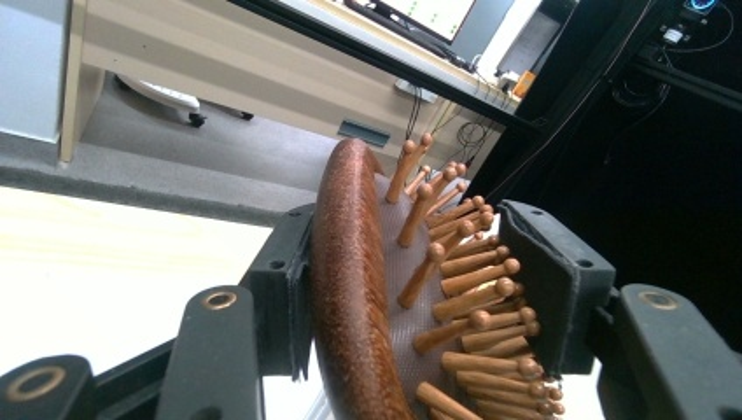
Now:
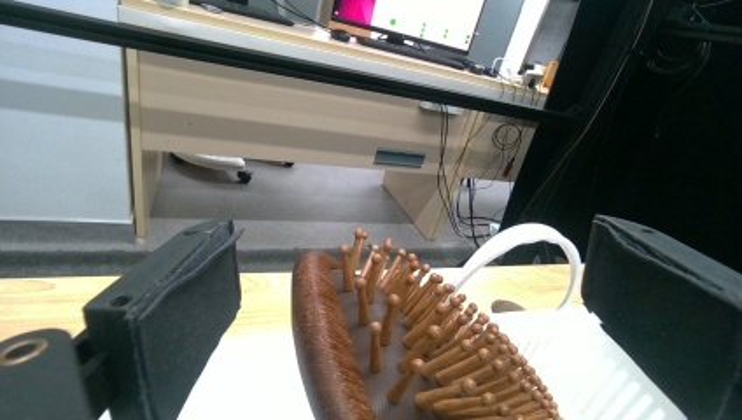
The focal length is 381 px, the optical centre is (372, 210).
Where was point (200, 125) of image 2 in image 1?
[156, 50]
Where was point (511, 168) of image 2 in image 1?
[470, 166]
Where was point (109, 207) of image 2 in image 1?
[30, 119]
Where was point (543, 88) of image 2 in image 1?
[514, 95]
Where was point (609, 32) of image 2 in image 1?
[587, 54]
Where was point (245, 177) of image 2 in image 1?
[198, 120]
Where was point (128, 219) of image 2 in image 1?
[52, 138]
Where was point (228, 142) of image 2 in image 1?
[185, 77]
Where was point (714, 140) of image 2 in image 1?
[653, 177]
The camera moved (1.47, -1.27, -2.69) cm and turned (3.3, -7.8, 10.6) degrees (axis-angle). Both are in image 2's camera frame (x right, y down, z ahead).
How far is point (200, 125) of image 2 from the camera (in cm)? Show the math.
Match in image 1: (156, 50)
Lens distortion: small
Corrected for the turn = (156, 50) rotated by (-3.3, 7.8, -10.6) degrees = (202, 119)
Parallax in y = 119 - 125 = -6 px, too small to triangulate
Depth by eye ≈ 118.9 cm
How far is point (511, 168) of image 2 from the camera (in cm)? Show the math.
Match in image 1: (470, 166)
Lens distortion: small
Corrected for the turn = (470, 166) rotated by (-3.3, 7.8, -10.6) degrees = (518, 164)
Parallax in x = 518 - 511 = 7 px, too small to triangulate
Depth by eye ≈ 164.5 cm
